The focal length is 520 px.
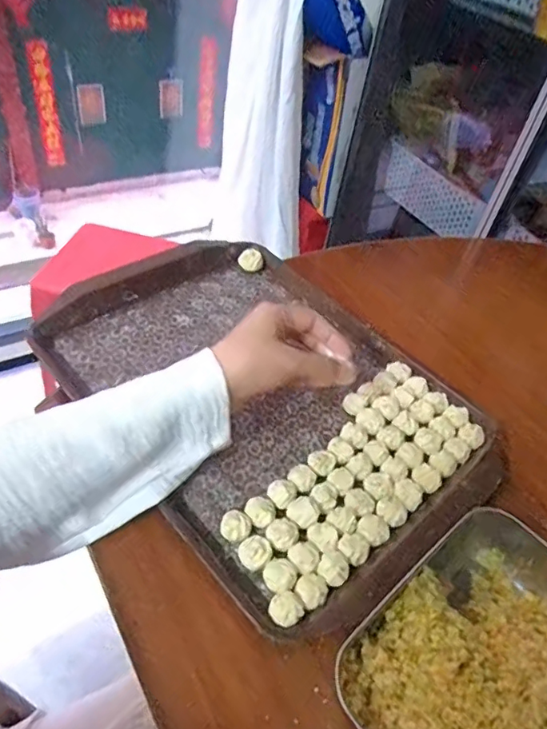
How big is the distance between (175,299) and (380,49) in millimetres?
916

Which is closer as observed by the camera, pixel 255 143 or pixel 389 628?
pixel 389 628

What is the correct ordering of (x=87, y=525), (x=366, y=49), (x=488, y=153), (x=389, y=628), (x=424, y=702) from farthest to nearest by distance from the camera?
(x=488, y=153), (x=366, y=49), (x=87, y=525), (x=389, y=628), (x=424, y=702)

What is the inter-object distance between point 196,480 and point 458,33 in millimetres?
1181

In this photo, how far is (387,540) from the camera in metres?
0.40

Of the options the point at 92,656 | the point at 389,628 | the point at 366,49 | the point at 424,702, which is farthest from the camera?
the point at 366,49

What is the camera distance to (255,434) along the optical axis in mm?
465

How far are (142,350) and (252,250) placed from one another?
0.660 ft

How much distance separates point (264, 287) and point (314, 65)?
32.68 inches

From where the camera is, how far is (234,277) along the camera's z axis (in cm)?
62.8

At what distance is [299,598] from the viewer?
365 millimetres

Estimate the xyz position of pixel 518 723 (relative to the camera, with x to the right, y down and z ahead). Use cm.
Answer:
(14.1, 20.7, 30.0)

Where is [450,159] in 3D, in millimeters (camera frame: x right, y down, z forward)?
(438, -508, 1287)

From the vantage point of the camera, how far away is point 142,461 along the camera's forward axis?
1.245 feet

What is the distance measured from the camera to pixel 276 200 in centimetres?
133.2

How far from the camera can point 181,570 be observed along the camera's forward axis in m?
0.37

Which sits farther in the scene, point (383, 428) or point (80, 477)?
point (383, 428)

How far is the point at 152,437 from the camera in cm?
37.2

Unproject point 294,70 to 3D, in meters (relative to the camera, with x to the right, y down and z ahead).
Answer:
(0.048, -0.663, 1.174)

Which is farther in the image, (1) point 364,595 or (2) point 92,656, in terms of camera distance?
(2) point 92,656

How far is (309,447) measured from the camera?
46.8 centimetres

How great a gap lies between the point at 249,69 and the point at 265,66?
4.2 cm

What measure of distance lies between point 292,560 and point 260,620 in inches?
1.86
